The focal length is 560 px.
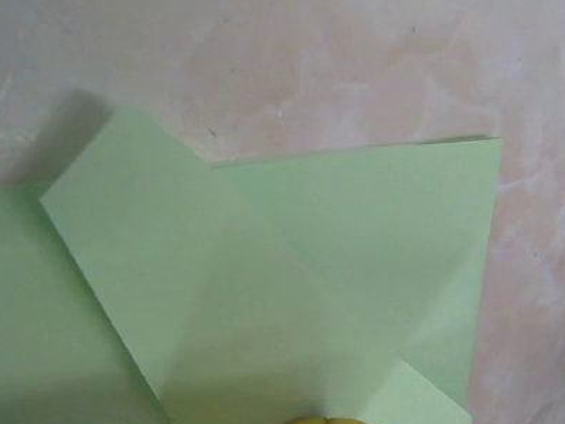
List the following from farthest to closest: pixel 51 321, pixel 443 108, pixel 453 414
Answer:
1. pixel 453 414
2. pixel 443 108
3. pixel 51 321

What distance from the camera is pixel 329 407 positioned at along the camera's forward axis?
3.57 inches

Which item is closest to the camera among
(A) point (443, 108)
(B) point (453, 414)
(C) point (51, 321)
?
(C) point (51, 321)

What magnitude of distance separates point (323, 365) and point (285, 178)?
0.104ft

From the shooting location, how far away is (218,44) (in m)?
0.066

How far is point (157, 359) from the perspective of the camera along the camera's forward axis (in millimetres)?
68

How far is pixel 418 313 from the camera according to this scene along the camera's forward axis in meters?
0.104

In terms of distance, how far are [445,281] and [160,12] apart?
0.074 m

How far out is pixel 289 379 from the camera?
0.274 ft

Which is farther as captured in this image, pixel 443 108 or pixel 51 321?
pixel 443 108

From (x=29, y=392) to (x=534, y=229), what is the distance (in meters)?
0.115

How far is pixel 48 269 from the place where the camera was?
0.191 feet

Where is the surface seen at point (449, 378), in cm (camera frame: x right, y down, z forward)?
(3.6, 3.6, 11.7)

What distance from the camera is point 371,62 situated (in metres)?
0.083

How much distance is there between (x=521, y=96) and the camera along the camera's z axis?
114 mm

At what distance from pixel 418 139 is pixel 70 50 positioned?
5.8 cm

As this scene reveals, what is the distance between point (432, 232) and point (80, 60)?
0.068m

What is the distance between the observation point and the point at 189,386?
0.236 feet

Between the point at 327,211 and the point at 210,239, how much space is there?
0.068ft

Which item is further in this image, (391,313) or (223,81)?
(391,313)

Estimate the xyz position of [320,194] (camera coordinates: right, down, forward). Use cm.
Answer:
(0.6, -0.3, 8.1)

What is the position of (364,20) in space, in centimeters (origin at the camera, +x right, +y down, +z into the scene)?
(1.2, -2.7, 8.0)

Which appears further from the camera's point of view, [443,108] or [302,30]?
[443,108]
